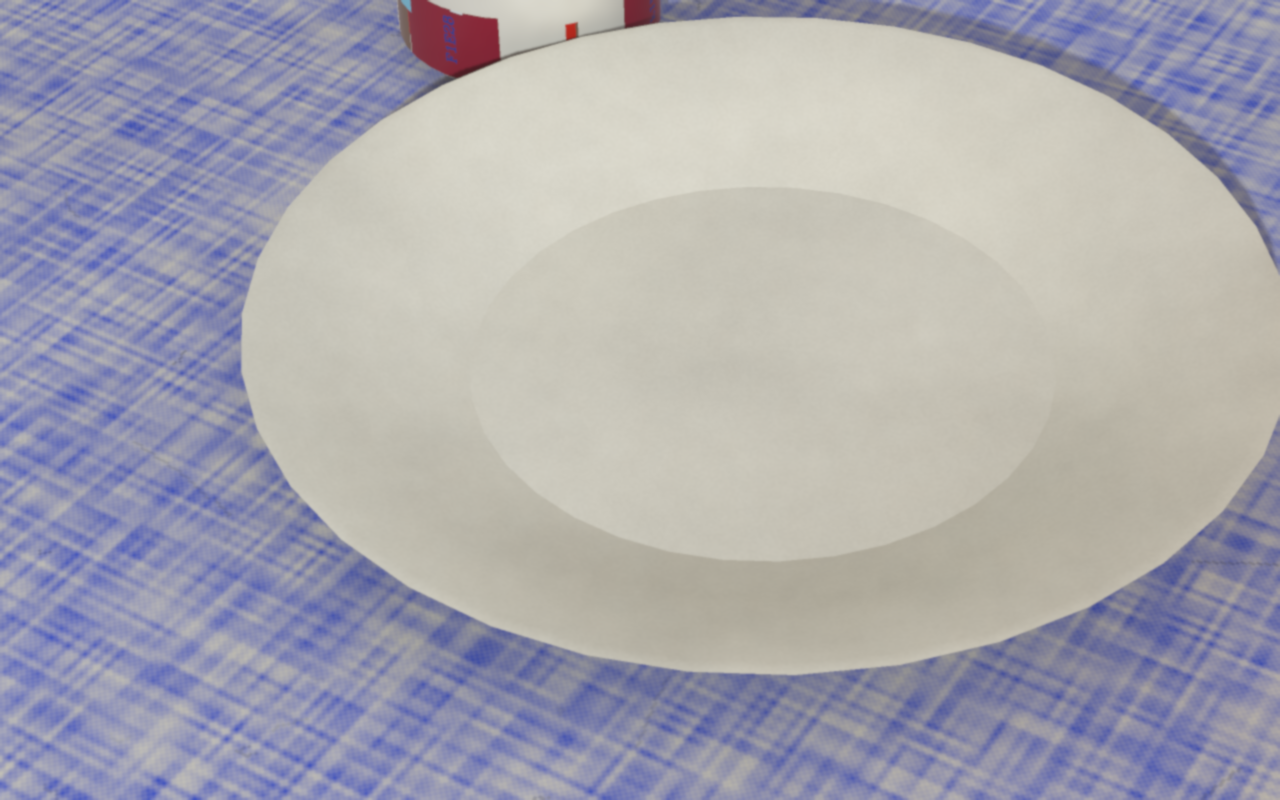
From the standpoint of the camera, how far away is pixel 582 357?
0.578 m

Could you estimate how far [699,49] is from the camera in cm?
64.3

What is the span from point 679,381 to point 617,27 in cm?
12.2

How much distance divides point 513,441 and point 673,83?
0.123 metres

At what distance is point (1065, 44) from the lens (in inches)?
26.57

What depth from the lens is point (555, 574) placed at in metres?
0.515

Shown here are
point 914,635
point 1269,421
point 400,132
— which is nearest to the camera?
point 914,635

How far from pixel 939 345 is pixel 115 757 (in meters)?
0.199

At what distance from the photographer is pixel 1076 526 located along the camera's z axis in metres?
0.520

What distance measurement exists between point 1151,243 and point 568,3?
0.155m

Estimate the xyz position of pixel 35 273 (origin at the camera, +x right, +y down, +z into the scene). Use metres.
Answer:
(-0.140, -0.029, 0.613)

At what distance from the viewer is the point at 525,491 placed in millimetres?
544

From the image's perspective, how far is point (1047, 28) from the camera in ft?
2.233

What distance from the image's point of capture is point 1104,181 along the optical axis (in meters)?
0.604

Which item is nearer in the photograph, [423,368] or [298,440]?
[298,440]

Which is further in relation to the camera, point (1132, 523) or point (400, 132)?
point (400, 132)

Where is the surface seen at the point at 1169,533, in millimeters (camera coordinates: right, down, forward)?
(101, 26, 507)
